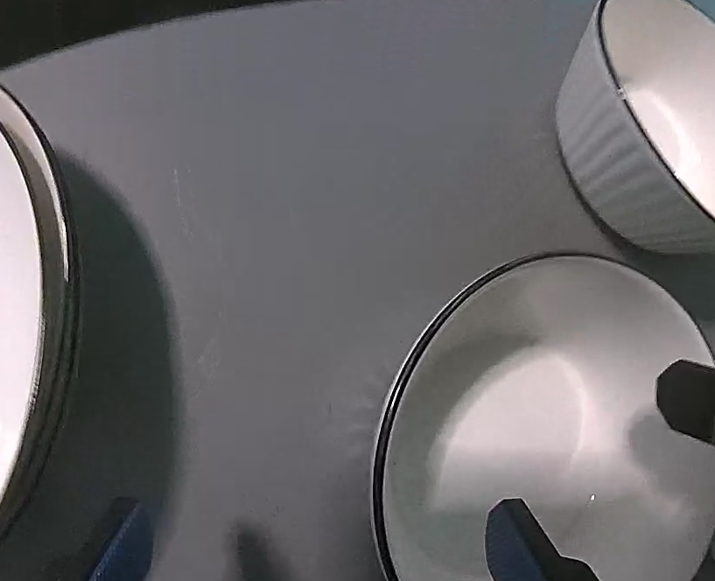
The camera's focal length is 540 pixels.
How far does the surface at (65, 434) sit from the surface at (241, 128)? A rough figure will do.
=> 0.12 meters
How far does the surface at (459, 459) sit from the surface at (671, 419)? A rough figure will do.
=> 0.07 meters
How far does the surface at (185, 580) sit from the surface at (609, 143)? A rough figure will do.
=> 0.20 meters
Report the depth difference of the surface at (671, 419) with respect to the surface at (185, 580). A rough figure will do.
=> -0.03 meters
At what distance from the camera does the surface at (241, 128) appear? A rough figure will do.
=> 0.18 meters
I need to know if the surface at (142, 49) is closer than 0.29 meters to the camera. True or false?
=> true
